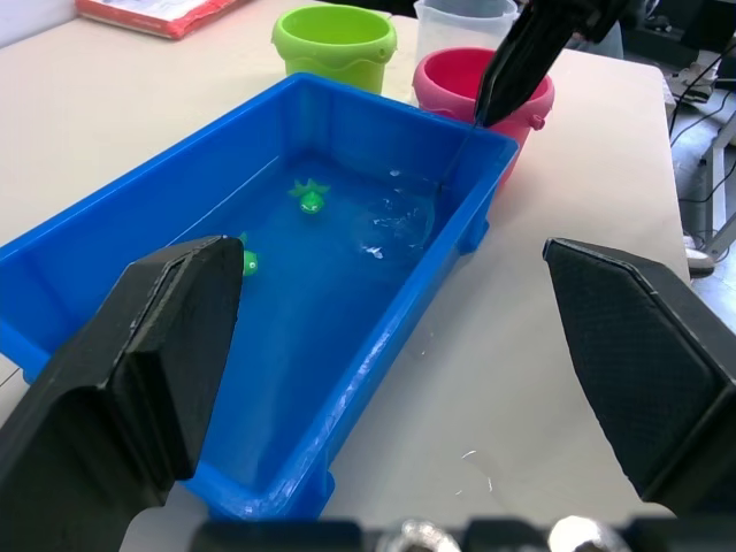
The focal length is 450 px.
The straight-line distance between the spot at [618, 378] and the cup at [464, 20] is 436 mm.
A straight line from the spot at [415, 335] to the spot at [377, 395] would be 47 mm long.
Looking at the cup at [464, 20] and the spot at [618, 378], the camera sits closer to the spot at [618, 378].
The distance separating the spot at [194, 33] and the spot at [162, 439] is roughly 724 mm.
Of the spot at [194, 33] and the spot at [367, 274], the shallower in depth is the spot at [367, 274].
